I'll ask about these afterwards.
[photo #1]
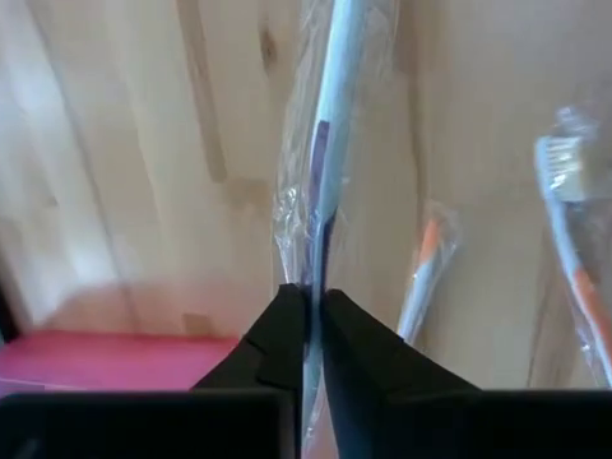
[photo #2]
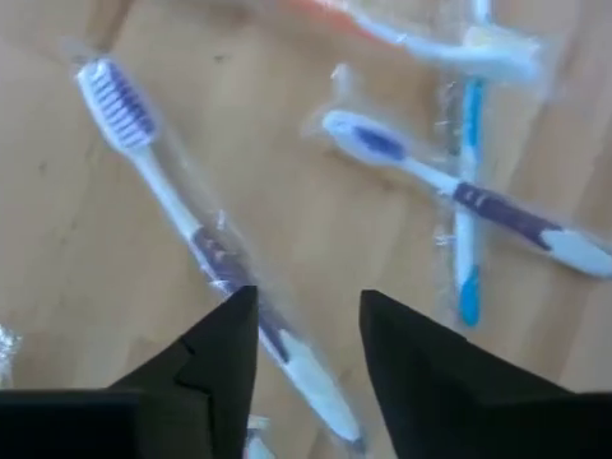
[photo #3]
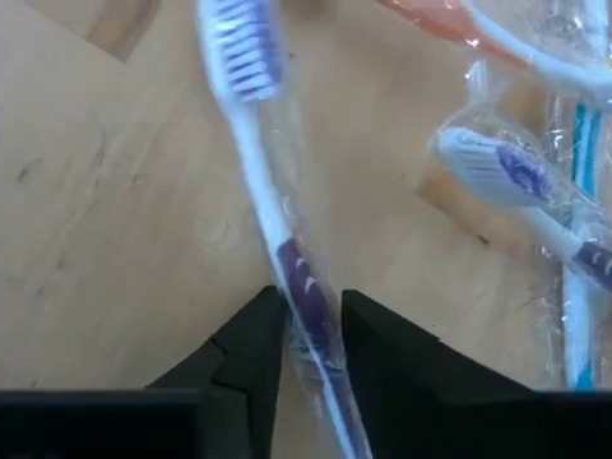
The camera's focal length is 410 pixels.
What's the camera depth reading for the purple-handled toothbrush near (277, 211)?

0.089 meters

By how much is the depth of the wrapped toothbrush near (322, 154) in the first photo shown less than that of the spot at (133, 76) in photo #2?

0.039 meters

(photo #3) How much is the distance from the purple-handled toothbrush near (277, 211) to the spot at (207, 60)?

0.034 meters

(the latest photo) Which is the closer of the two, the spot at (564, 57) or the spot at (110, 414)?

the spot at (110, 414)

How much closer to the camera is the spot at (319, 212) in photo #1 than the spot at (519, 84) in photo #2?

0.098 meters

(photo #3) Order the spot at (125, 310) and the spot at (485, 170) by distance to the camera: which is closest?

the spot at (125, 310)

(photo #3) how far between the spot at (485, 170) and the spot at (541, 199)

0.019 meters

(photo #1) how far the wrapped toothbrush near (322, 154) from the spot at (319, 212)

0.014 meters

